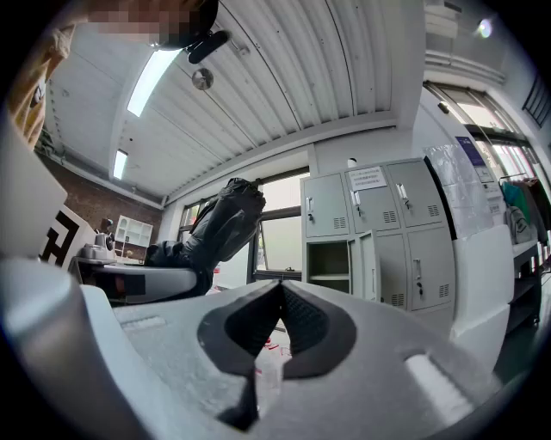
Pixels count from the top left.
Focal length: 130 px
Give the pixel coordinates of the open locker. Answer in JSON.
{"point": [331, 266]}
Find the distance between point (299, 241) and point (271, 154). [metres] Answer in JSON.
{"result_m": 1.33}
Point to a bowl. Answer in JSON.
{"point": null}
